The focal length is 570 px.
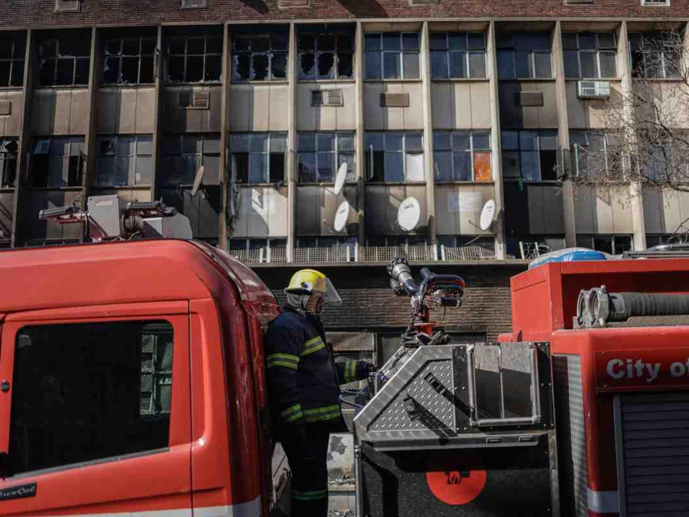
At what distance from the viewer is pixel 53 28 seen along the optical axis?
1910 cm

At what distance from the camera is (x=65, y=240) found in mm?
17912

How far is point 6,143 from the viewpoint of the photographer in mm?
18889

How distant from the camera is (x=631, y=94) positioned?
14.9 m

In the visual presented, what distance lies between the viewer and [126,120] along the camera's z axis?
1885 cm

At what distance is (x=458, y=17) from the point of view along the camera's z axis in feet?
62.8

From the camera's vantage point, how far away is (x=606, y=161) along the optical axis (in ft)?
54.3

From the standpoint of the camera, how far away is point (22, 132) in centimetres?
1848

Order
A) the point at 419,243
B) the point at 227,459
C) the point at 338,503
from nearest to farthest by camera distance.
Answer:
the point at 227,459, the point at 338,503, the point at 419,243

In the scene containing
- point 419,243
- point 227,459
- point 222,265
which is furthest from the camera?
point 419,243

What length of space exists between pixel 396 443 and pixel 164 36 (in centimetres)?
1949

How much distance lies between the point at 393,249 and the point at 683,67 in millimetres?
9404

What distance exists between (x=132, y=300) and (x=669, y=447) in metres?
2.52

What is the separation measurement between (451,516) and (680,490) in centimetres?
103

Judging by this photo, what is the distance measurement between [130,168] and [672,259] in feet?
59.5

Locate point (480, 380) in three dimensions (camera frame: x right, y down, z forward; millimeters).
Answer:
(690, 619, 2916)

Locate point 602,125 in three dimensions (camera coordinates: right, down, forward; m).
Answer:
(8.35, -4.30, 18.59)

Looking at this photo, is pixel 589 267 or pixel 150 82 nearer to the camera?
pixel 589 267

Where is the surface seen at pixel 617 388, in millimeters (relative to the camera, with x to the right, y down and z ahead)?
(1230, 588, 2590)

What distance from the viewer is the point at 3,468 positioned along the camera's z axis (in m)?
2.49

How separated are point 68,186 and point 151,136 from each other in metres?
3.14

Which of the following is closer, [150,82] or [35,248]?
[35,248]
